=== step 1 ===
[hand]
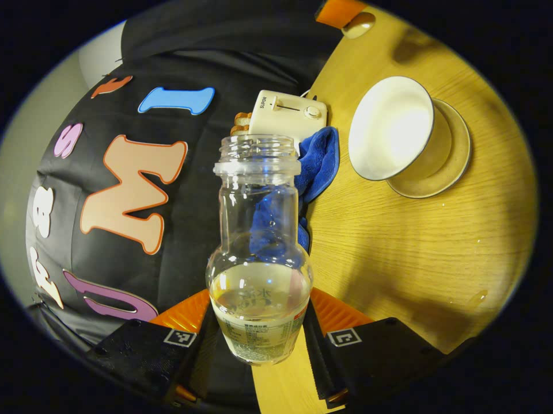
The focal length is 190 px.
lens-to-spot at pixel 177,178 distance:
45.1 cm.
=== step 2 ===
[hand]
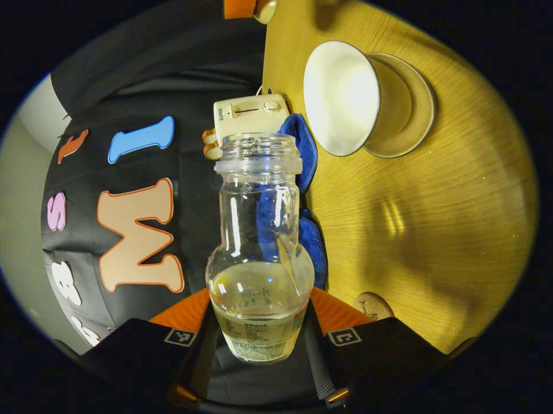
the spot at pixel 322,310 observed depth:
9.2 cm.
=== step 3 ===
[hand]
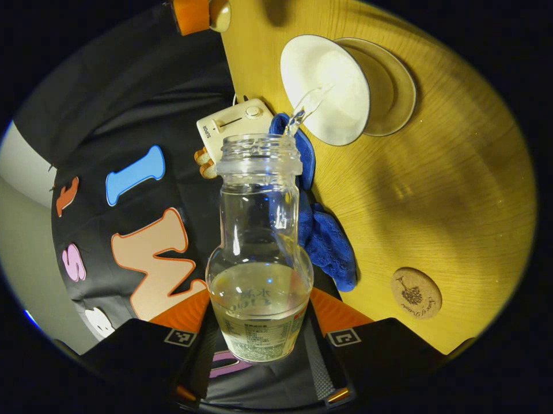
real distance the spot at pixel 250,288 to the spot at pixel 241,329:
2.8 cm.
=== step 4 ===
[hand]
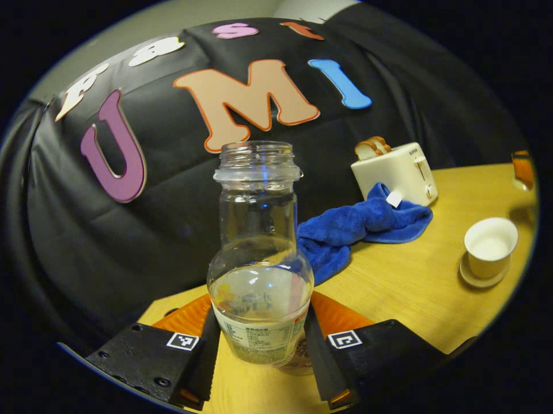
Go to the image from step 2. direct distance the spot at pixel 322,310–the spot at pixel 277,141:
10.8 cm.
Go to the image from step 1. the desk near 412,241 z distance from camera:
11.7 cm.
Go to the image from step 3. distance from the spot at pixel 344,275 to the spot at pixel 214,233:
35.0 cm.
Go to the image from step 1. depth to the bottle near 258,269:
7.6 cm.
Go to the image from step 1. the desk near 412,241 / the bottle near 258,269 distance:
12.5 cm.
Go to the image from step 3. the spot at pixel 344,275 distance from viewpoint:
29.8 cm.
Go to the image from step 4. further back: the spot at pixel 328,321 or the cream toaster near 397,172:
The cream toaster near 397,172.
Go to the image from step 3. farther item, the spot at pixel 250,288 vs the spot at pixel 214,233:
The spot at pixel 214,233.
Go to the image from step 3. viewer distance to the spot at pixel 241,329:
7.2 cm.
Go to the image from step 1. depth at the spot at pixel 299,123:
32.5 cm.
